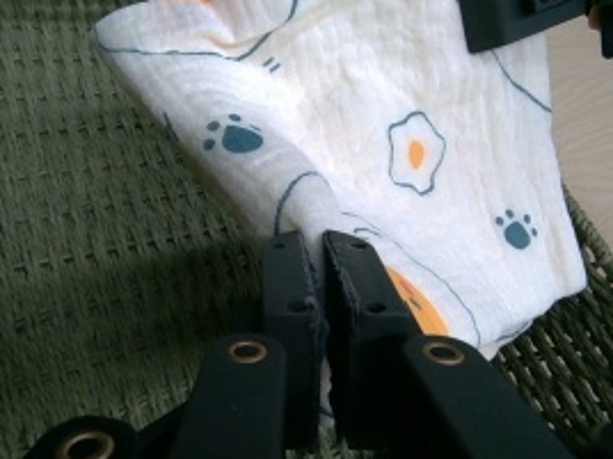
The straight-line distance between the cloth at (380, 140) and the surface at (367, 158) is one centimetre.
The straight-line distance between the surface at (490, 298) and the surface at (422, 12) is ten centimetres.
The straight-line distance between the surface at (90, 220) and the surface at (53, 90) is nine centimetres.
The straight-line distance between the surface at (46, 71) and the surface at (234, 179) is twenty-two centimetres.
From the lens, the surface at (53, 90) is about twenty-eight centimetres away.
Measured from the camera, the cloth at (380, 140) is eighteen centimetres away.
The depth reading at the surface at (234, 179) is twelve centimetres.
